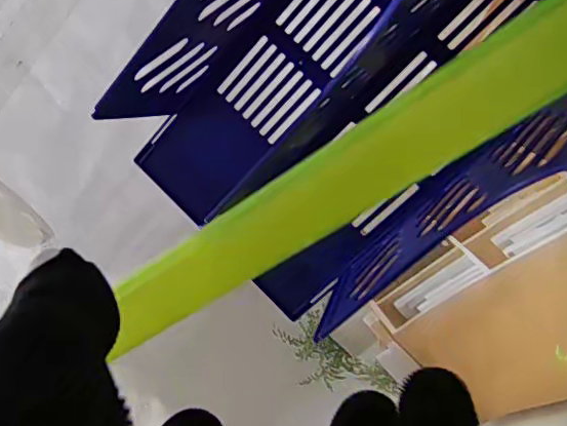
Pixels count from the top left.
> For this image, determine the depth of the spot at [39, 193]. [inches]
About 24.9 inches.
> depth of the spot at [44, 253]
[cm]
About 65.2 centimeters.
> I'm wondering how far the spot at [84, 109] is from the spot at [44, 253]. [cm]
About 18.4 centimeters.
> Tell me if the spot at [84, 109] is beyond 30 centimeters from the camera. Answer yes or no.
Yes.
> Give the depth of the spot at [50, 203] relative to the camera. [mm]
About 636 millimeters.
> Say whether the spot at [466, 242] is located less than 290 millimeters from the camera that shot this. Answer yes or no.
No.
